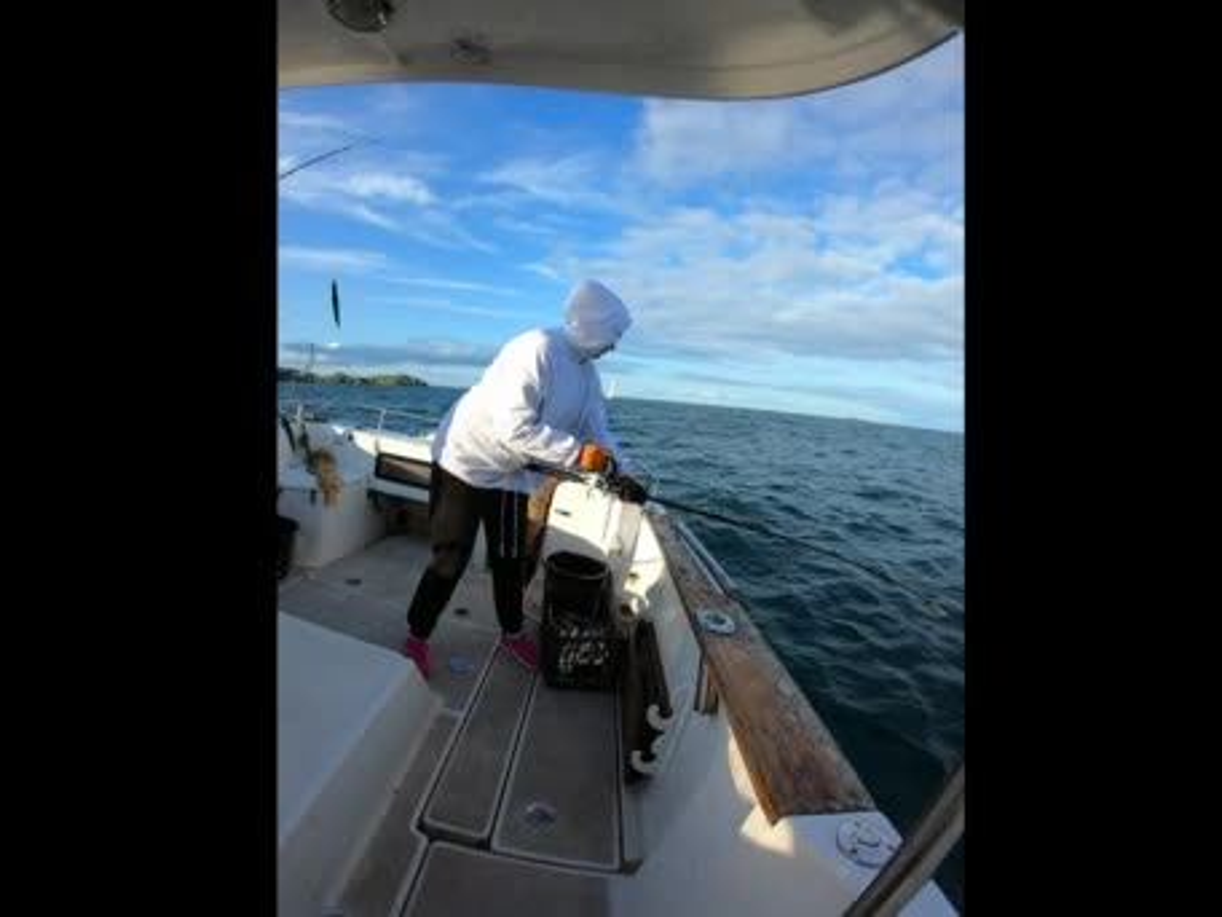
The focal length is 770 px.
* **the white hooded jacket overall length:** 0.96 metres.
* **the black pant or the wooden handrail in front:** The wooden handrail.
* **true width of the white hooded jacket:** 0.68 metres.
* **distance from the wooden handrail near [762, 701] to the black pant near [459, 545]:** 1.59 metres.
